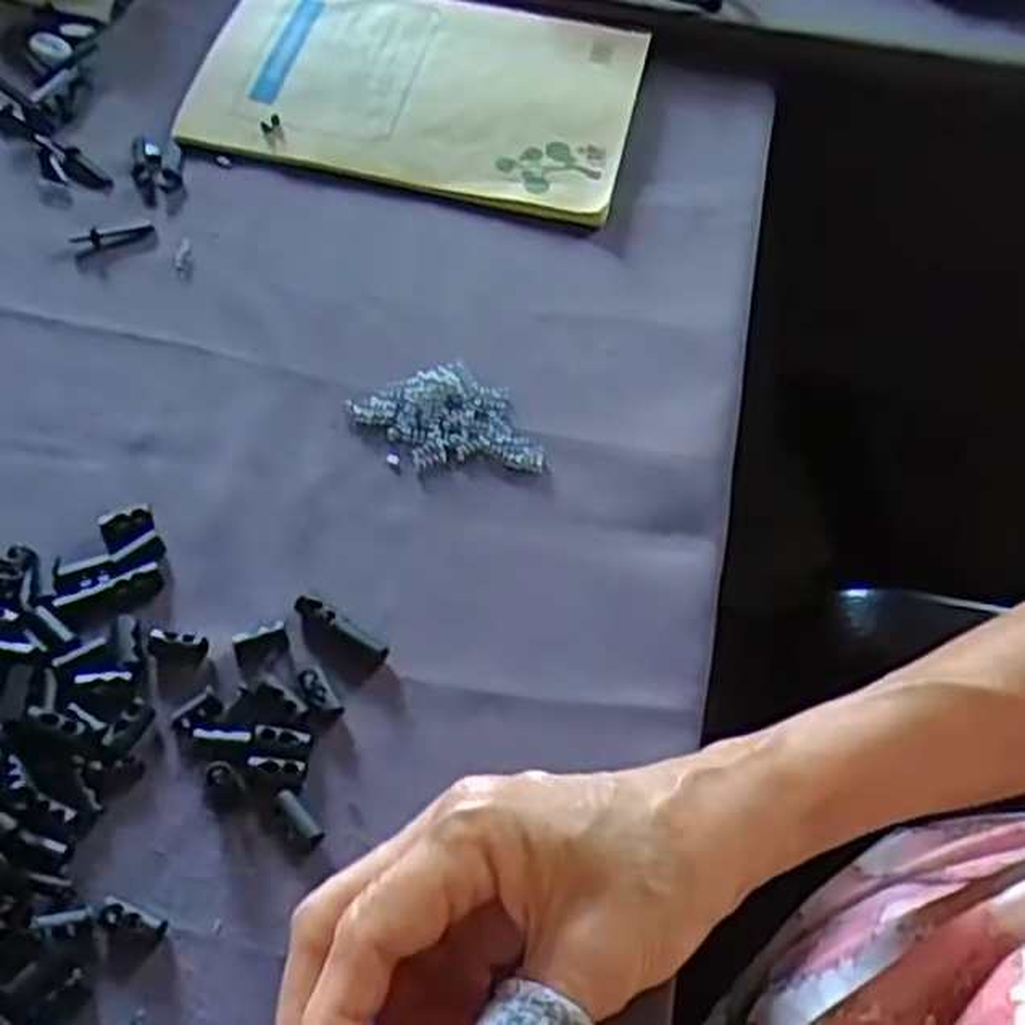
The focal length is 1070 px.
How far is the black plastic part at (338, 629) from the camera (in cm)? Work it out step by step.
Edges: (296, 600), (388, 654)
Real size ≈ 3.6 cm
Size in pixels = √((388 - 296)² + (654 - 600)²) = 107 px
Depth = focal length · real size / size in pixels = 1070 · 3.6 / 107 = 36.0 cm
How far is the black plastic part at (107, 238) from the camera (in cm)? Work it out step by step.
Edges: (72, 246), (152, 224)
Real size ≈ 3.6 cm
Size in pixels = √((152 - 72)² + (246 - 224)²) = 83 px
Depth = focal length · real size / size in pixels = 1070 · 3.6 / 83 = 46.4 cm
